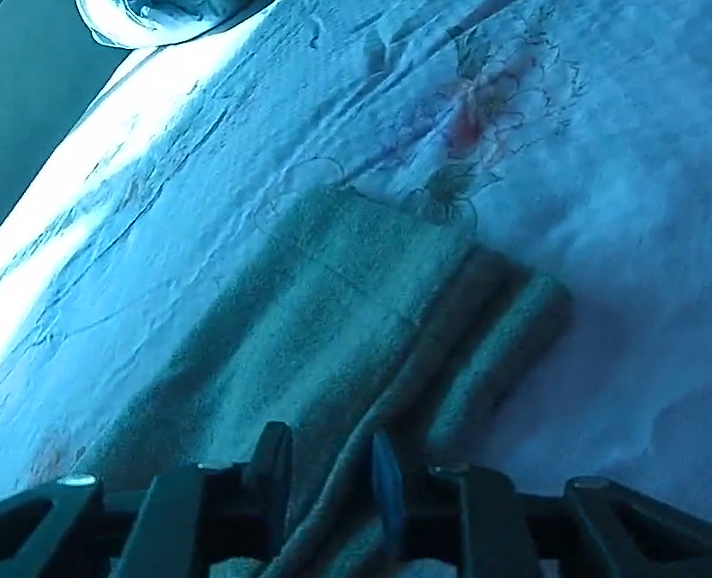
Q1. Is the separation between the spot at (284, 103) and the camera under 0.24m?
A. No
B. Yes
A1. A

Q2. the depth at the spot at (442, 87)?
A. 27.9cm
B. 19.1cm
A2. A

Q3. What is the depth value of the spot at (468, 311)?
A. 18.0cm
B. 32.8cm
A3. A

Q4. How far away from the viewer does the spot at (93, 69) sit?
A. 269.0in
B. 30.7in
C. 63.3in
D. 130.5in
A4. C

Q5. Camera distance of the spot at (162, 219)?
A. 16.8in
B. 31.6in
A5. A

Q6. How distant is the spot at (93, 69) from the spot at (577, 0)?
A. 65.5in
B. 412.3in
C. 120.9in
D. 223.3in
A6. A

